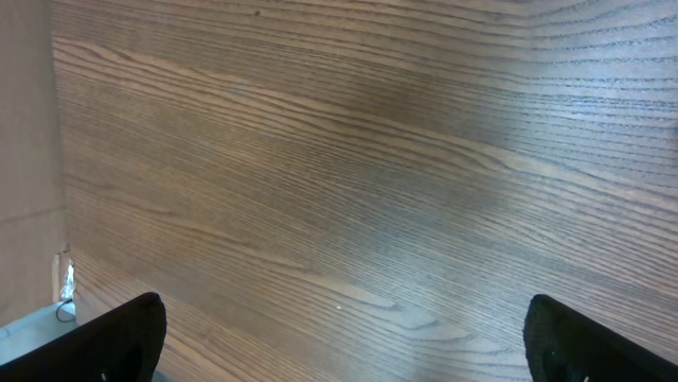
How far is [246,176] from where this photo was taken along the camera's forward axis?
346 millimetres

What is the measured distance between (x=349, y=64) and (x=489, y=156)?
5.21 inches

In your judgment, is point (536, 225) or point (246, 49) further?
point (246, 49)

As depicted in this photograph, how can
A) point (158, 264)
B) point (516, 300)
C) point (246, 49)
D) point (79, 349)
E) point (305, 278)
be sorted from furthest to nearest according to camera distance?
1. point (158, 264)
2. point (305, 278)
3. point (246, 49)
4. point (516, 300)
5. point (79, 349)

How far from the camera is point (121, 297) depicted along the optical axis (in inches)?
18.87

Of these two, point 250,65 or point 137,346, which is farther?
point 250,65

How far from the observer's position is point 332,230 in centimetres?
32.6

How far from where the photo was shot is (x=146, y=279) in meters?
0.448

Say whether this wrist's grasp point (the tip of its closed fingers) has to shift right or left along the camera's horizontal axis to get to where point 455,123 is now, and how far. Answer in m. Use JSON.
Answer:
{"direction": "right", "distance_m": 0.088}

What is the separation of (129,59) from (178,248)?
0.707 feet

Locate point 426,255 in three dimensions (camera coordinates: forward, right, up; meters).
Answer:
(0.298, 0.075, -0.055)

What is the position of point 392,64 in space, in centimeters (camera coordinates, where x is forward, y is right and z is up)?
(26.7, 4.1, 9.9)

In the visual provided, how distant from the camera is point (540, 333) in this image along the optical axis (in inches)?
3.30

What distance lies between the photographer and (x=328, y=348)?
366 millimetres

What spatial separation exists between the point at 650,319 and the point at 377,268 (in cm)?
20.6

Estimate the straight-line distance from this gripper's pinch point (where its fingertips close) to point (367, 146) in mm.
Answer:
211

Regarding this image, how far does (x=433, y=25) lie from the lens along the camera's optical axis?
0.819 feet

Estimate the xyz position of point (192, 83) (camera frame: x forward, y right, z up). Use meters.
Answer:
(0.340, -0.147, 0.108)

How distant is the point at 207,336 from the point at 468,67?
16.62 inches

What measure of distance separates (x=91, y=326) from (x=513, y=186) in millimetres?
263

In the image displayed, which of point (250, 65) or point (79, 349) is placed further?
point (250, 65)

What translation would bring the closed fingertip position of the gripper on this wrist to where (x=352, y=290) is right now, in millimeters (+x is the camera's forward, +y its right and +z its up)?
(240, 13, -62)

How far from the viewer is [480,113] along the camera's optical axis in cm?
25.3

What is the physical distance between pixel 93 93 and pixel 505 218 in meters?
0.453

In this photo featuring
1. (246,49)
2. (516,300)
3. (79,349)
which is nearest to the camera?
(79,349)

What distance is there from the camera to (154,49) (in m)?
0.346

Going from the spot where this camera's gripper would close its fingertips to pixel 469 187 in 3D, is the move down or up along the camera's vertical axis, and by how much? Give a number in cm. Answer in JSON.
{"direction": "up", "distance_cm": 3.7}
